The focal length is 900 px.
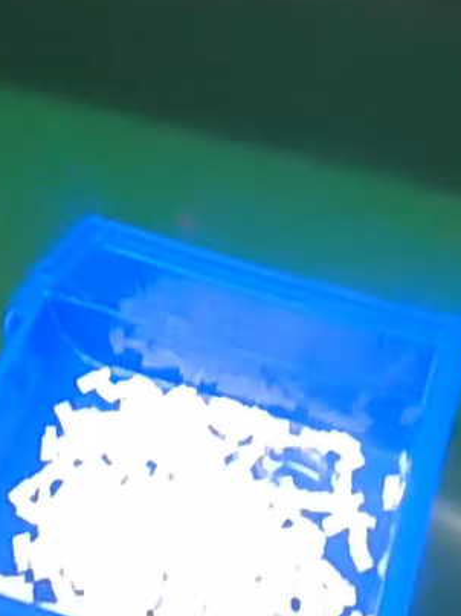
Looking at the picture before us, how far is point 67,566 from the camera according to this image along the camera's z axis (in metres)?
0.286

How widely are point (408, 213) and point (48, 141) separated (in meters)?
0.169

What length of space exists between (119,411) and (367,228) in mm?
132

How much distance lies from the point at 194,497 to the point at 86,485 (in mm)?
34

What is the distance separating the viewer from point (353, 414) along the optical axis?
0.303 metres

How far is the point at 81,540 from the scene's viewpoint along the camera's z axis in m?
0.290

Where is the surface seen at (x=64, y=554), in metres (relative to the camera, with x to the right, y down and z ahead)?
(-0.048, 0.071, 0.288)

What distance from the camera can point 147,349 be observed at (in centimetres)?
32.0

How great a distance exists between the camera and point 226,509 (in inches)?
11.47

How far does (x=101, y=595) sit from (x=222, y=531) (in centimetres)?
3.8

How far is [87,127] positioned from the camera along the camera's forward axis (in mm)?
415

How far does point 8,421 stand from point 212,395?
0.065 m

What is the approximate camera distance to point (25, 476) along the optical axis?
0.297 m

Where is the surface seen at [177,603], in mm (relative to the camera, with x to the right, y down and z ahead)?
(-14, 83, 278)

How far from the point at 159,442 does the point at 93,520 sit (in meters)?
0.030

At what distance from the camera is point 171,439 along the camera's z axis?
0.305 m

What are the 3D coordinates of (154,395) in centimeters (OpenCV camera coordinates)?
(-2.5, 2.8, 31.4)

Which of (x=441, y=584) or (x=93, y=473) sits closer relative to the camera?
(x=441, y=584)

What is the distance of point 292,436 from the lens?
0.302m
